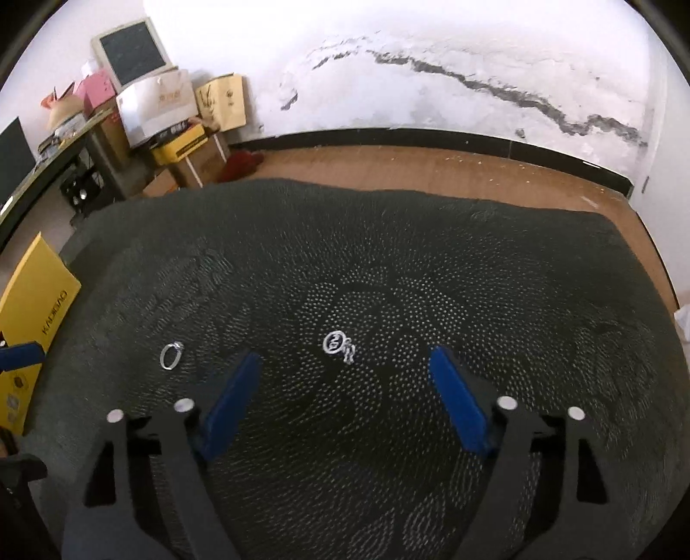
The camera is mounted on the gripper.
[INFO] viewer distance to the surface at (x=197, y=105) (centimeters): 117
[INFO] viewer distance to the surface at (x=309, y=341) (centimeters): 13
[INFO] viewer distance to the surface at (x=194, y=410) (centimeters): 6
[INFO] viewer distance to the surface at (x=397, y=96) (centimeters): 102
